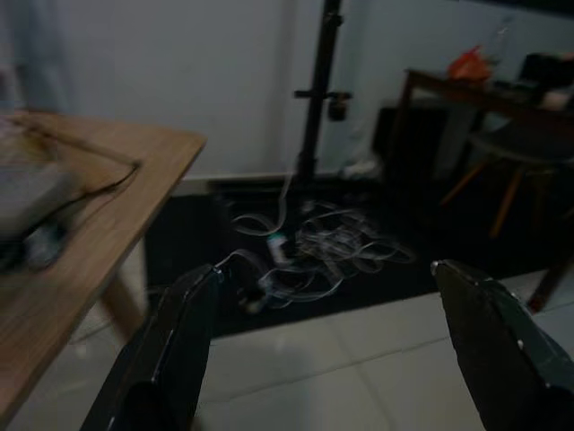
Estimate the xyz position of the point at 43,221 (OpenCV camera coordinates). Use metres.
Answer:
(-0.188, 0.004, 0.278)

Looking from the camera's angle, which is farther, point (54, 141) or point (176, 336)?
point (54, 141)

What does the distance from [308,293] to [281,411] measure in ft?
1.409

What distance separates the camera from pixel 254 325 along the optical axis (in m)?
1.112

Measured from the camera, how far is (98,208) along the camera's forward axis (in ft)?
1.075

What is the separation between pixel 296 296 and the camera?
1.230 m

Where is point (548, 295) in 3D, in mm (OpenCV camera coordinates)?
(902, 278, 1280)

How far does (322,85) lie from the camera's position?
4.796 feet

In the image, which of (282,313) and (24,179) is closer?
(24,179)

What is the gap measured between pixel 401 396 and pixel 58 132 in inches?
38.08

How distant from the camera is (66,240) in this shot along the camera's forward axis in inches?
11.25

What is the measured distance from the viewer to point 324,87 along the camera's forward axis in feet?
4.806

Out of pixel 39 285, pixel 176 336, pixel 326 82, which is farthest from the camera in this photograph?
pixel 326 82

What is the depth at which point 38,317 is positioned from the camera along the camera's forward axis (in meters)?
0.225

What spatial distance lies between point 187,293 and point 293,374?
3.227 ft

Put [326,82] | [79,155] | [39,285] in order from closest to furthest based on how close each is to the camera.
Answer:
[39,285] → [79,155] → [326,82]

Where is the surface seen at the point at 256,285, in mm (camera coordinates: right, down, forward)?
(-102, 205, 1091)

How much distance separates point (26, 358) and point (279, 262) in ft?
3.798

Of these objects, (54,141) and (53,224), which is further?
(54,141)

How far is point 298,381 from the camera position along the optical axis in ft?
3.171

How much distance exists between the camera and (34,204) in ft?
0.890

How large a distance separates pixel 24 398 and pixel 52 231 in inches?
4.96

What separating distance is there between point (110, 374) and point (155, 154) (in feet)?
1.346
